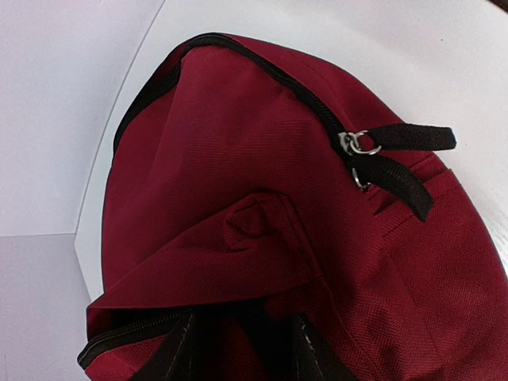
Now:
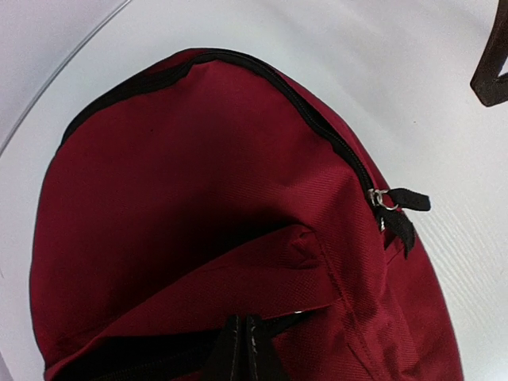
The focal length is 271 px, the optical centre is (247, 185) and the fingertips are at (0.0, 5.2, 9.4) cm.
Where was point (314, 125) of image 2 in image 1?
[277, 76]
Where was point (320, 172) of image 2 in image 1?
[273, 124]
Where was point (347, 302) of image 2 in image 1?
[323, 286]
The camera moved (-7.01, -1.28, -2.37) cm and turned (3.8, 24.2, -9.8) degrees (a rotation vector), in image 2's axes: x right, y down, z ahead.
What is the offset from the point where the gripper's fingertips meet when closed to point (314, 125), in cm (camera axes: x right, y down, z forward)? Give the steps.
In image 1: (277, 76)
Lens distortion: small
Without the rotation = (277, 76) rotated by (-3.8, -24.2, 9.8) degrees = (178, 90)
Parallax in x = 178 - 314 = -136 px
Pixels from centre = 178 - 247 = -69 px
Depth = (focal length * move right - pixels from centre * move ahead) / parallax = (271 * (-7.01) - (-69) * (-2.37)) / (-136) = (-1899.71 - 163.53) / (-136) = -2063.24 / (-136) = 15.2 cm
Right of the camera ~ 3.9 cm
Down from the camera ~ -3.5 cm
Offset = (right, down, depth) - fingertips = (3.9, -3.5, 15.2) - (0.0, 5.2, 9.4) = (3.9, -8.7, 5.8) cm
Is that point where the fingertips would close? no
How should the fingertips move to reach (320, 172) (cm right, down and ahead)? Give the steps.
In image 1: (273, 124)
Lens distortion: small
Without the rotation = (273, 124) rotated by (-3.8, -24.2, 9.8) degrees = (165, 136)
Parallax in x = 165 - 320 = -155 px
Pixels from centre = 165 - 247 = -82 px
Depth = (focal length * move right - pixels from centre * move ahead) / parallax = (271 * (-7.01) - (-82) * (-2.37)) / (-155) = (-1899.71 - 194.34) / (-155) = -2094.05 / (-155) = 13.5 cm
Right of the camera = (x - centre x) * depth / focal length = (320 - 247) * 13.5 / 271 = 3.6 cm
Down from the camera = (y - centre y) * depth / focal length = (172 - 185) * 13.5 / 271 = -0.6 cm
Offset = (right, down, depth) - fingertips = (3.6, -0.6, 13.5) - (0.0, 5.2, 9.4) = (3.6, -5.8, 4.1) cm
Is that point where the fingertips would close? no
